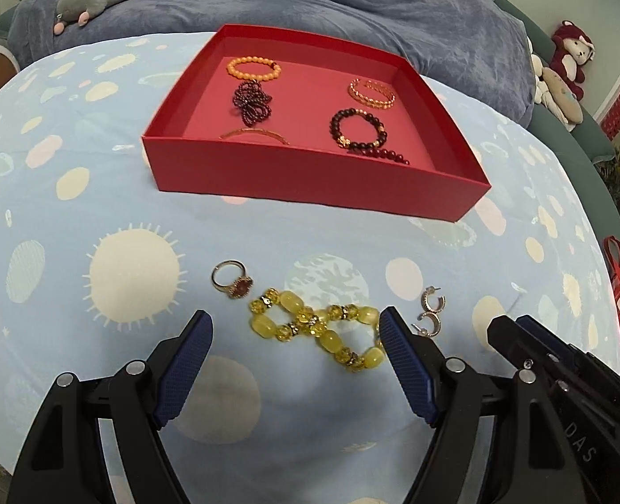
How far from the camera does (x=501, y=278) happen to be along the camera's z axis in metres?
0.198

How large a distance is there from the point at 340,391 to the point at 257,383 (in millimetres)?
44

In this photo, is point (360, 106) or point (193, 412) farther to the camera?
point (360, 106)

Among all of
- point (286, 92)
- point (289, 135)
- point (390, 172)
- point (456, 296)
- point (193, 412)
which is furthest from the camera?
point (286, 92)

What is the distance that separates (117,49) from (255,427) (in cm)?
52.2

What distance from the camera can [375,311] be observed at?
0.157 metres

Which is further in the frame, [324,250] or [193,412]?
[324,250]

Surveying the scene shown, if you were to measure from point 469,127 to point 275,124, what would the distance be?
0.301 meters

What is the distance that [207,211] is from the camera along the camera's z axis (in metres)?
0.167

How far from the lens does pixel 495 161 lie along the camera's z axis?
0.298m

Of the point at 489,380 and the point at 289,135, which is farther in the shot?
the point at 289,135

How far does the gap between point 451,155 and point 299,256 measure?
0.566 ft

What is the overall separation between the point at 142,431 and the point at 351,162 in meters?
0.156

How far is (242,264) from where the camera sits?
15.4 cm

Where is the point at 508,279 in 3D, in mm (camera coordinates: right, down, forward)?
(182, 27, 200)

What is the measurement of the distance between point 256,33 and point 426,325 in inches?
13.93

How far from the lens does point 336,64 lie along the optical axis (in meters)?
0.295

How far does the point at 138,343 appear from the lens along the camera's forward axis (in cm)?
12.0

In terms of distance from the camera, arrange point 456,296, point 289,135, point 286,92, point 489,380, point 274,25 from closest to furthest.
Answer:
point 489,380 < point 456,296 < point 289,135 < point 286,92 < point 274,25

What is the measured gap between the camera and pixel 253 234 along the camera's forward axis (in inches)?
6.55

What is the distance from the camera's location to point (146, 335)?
123 mm

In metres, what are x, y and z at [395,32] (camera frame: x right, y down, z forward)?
(0.321, -0.775, 0.704)

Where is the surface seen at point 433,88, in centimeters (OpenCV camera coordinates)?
(21.4, -27.1, 36.8)
